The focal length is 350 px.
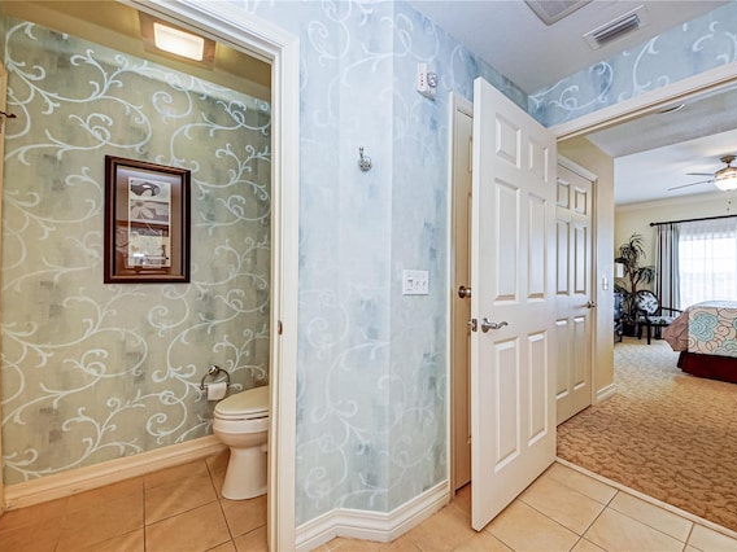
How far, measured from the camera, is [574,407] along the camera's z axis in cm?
272

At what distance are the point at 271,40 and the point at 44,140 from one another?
1355mm

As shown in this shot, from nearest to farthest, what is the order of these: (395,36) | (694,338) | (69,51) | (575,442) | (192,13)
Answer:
(192,13) → (395,36) → (69,51) → (575,442) → (694,338)

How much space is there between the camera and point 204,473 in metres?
2.03

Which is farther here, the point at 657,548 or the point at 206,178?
the point at 206,178

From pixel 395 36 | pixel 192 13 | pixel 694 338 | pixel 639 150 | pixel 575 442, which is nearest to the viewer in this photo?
pixel 192 13

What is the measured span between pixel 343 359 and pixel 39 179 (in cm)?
175

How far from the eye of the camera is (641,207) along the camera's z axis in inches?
253

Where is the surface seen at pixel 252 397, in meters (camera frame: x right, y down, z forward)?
(-0.65, 0.68, 1.99)

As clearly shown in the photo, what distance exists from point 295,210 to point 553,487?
191cm

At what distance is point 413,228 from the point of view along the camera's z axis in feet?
5.06

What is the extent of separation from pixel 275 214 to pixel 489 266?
91 centimetres

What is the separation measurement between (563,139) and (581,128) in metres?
0.13

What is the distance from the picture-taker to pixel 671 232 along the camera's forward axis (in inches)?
237

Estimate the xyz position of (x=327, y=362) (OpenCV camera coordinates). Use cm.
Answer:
(-17, 36, 147)

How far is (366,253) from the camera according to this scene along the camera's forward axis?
149cm

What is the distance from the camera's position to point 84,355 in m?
1.90

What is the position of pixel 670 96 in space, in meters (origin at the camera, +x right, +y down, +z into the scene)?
(1.45, -0.87, 1.64)

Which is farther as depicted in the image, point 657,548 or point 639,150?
point 639,150

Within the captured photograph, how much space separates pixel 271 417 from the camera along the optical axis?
1.41 meters

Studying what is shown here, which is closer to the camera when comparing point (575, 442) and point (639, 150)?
point (575, 442)

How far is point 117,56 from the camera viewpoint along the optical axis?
1.98m

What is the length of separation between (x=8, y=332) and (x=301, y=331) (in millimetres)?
1472
